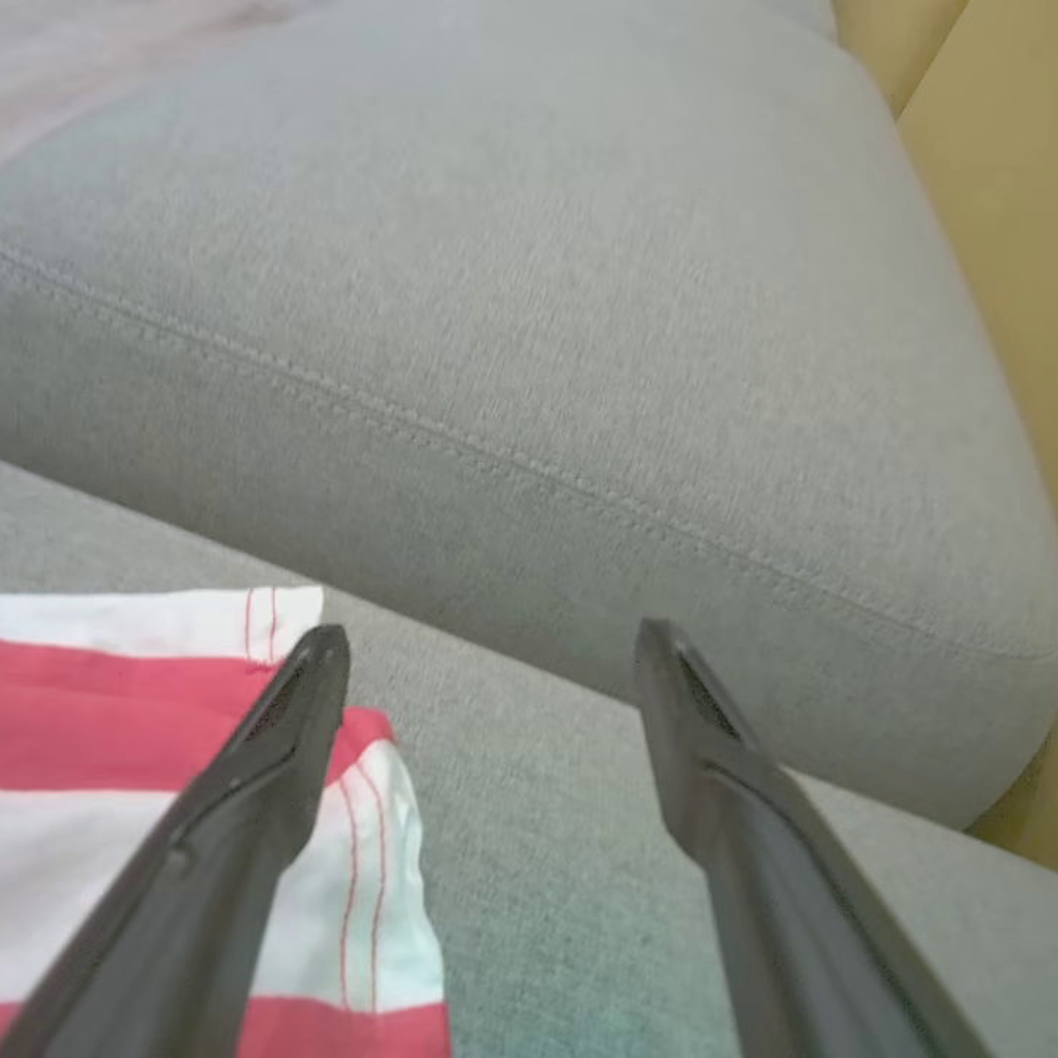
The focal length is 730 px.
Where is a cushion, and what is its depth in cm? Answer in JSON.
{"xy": [492, 324], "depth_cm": 29.7}
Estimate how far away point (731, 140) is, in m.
0.49
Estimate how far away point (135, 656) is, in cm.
15.2
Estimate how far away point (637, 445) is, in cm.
28.8
